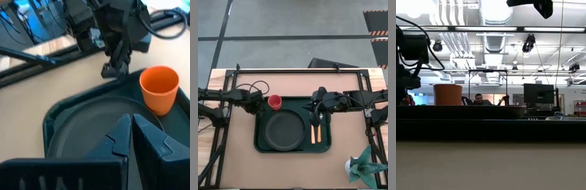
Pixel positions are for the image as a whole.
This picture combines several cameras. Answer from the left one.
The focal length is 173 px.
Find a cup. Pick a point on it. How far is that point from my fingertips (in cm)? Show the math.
Where the fingertips would meet: at (134, 123), depth: about 10.9 cm
Cup: at (159, 88), depth: about 41.6 cm
Forward = object depth - fingertip depth = 41.6 - 10.9 = 30.7 cm
Right of the fingertips: about 9.0 cm
Down from the fingertips: about -3.3 cm
Total distance = sqrt(forward^2 + right^2 + down^2) = sqrt(30.7^2 + 9.0^2 + (-3.3)^2) = 32.2 cm
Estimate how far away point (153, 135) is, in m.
0.076
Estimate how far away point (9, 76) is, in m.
0.596
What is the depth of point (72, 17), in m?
0.477
